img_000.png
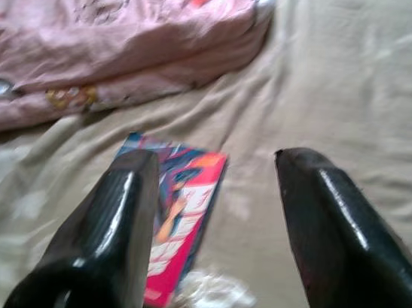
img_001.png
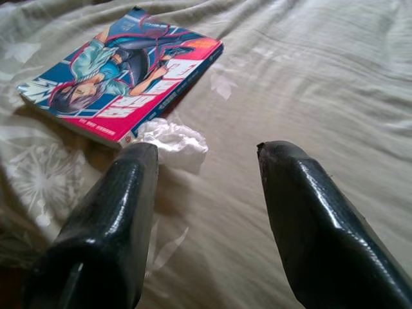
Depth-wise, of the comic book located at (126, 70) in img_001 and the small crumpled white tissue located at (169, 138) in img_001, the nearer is the small crumpled white tissue.
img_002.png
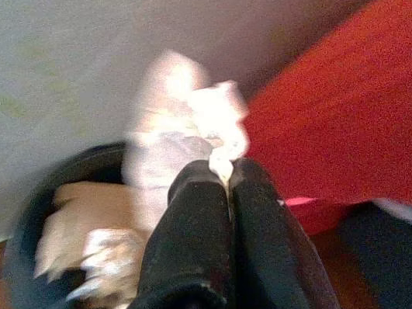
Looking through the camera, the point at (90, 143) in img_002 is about 46.8 cm away.
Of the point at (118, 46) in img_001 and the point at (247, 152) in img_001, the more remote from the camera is the point at (118, 46) in img_001.
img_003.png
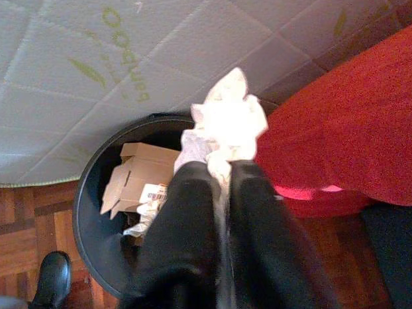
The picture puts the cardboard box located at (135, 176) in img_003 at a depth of 49.9 cm.
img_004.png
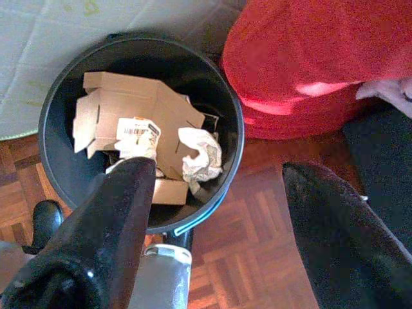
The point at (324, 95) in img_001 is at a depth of 31.2 cm.
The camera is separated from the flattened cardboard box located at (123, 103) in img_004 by 46.7 cm.
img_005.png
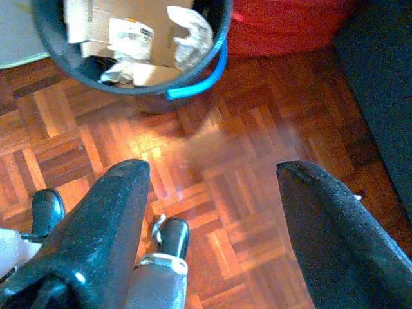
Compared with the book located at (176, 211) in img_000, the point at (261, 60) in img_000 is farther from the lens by 19.5 cm.
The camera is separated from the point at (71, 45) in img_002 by 28.6 cm.
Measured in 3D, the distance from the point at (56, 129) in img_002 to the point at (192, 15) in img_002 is 22.7 cm.
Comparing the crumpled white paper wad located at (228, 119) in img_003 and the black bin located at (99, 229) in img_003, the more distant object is the black bin.
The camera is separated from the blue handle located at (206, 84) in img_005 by 44.0 cm.
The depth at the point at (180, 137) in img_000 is 45.4 cm.
